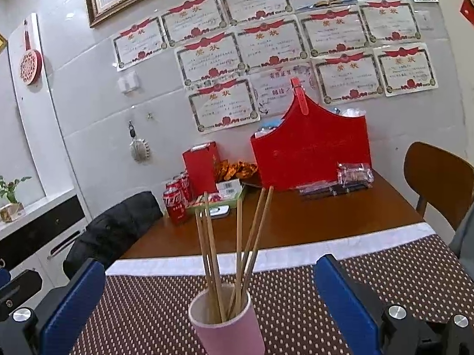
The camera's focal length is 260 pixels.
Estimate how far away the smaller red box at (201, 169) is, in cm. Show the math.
Physical size ~ 11.5 cm
Opposite edges: (186, 173), (215, 166)
Size in the image = sqrt((215 - 186)**2 + (173 - 166)**2) = 30 px
Distance = focal length * physical size / size in the image = 260 * 11.5 / 30 = 99.7 cm
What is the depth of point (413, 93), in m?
0.79
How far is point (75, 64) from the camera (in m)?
1.17
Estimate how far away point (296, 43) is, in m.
0.88
